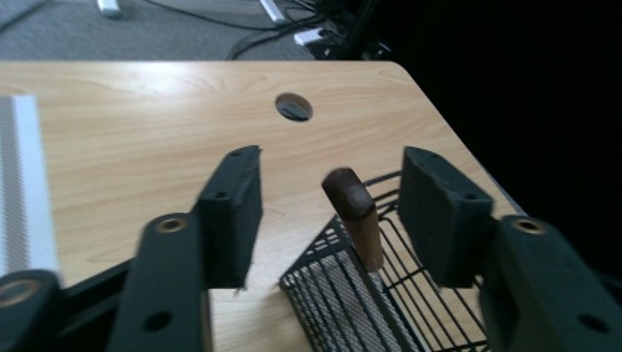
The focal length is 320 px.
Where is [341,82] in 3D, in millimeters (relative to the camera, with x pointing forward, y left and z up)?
(462, -43, 136)

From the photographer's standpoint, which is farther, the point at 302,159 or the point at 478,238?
the point at 302,159

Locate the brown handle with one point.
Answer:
[354, 216]

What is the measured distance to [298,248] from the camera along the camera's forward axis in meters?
0.290

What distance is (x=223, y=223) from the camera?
7.8 centimetres

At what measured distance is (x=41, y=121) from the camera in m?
0.274

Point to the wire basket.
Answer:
[345,294]

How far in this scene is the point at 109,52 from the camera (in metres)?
1.198

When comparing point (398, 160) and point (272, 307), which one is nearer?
point (272, 307)

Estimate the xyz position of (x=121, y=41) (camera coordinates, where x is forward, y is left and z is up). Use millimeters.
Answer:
(1247, 750, 531)

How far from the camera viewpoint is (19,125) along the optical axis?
10.39 inches

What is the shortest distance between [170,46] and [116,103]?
119.4 centimetres

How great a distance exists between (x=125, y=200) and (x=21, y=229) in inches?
2.61

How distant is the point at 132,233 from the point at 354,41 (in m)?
1.582

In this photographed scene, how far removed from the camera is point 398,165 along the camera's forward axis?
0.403m

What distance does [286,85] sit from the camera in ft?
1.369

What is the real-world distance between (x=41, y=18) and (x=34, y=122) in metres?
1.304

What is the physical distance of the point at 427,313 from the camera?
286mm

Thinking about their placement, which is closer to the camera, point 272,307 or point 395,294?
point 272,307
